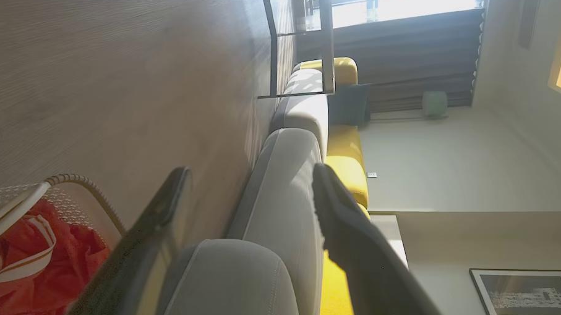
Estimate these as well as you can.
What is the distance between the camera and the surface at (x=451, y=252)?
about 8.0 feet
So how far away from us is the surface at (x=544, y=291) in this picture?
about 7.0 feet
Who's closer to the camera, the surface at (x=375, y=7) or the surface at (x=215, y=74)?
the surface at (x=215, y=74)
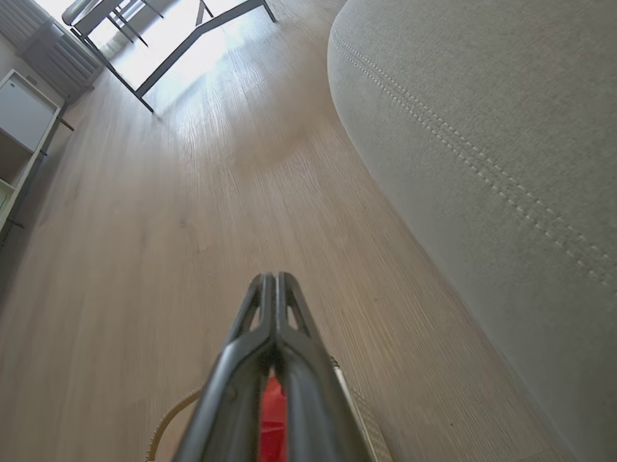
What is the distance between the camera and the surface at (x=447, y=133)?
about 0.9 feet
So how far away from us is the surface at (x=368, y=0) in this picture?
about 1.2 feet
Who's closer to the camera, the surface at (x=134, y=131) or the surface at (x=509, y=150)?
the surface at (x=509, y=150)
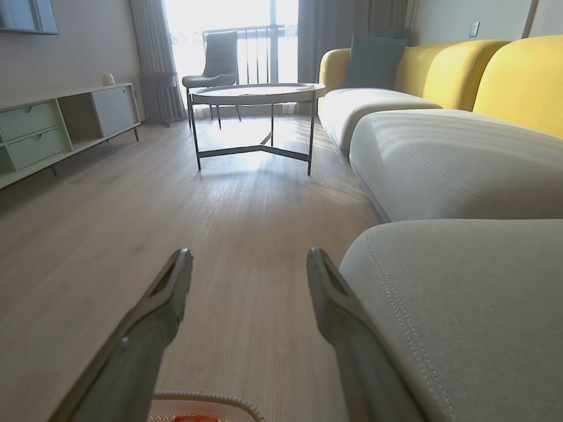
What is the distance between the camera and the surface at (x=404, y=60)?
about 7.1 feet
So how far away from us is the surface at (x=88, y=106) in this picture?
about 5.5 feet
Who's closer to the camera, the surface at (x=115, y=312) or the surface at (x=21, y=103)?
the surface at (x=115, y=312)
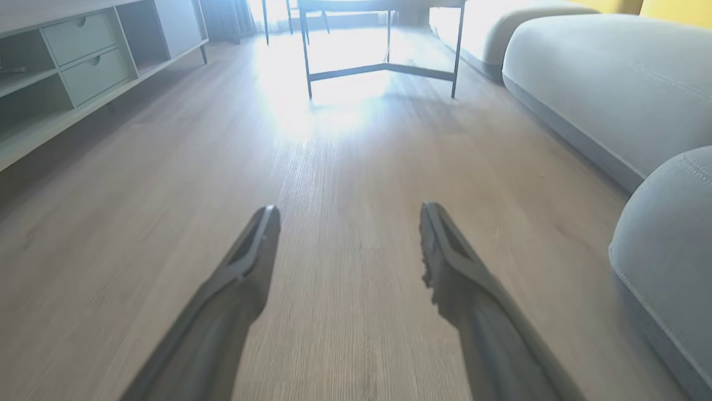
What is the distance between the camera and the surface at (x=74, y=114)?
about 3.8 feet
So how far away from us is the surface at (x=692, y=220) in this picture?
about 1.5 feet
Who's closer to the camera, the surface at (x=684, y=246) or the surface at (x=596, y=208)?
the surface at (x=684, y=246)
